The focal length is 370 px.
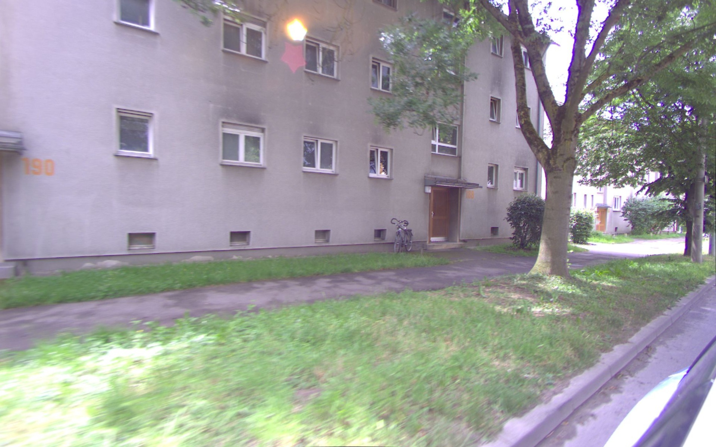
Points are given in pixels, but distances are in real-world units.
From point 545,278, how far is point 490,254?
5711 mm

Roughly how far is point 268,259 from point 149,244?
280 cm

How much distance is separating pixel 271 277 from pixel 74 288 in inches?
125

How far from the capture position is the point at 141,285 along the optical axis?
618 centimetres

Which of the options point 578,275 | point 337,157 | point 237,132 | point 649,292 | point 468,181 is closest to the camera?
point 649,292

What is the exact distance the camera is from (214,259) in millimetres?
8879

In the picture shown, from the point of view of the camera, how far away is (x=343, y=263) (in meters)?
9.20

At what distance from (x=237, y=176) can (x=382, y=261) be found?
434 cm

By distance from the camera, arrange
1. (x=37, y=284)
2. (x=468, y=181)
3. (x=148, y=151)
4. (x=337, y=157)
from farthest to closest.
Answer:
(x=468, y=181), (x=337, y=157), (x=148, y=151), (x=37, y=284)

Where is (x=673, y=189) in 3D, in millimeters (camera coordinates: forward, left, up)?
(14347, -12422, 1129)

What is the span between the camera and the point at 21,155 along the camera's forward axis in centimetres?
720

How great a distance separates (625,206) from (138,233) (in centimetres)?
3479

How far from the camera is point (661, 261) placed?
1114 centimetres

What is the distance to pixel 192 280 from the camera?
6.71m

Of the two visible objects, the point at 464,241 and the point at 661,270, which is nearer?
the point at 661,270

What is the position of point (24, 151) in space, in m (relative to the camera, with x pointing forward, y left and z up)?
(7.24, 6.42, 1.28)

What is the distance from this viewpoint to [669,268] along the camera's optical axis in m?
9.26

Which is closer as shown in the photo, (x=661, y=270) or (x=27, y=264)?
(x=27, y=264)

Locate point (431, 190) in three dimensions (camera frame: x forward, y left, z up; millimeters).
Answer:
(14435, -3052, 1058)

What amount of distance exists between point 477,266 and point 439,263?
101cm

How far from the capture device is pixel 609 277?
26.2 feet

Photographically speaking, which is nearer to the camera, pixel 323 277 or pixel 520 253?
pixel 323 277

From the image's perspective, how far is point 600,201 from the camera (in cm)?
2956
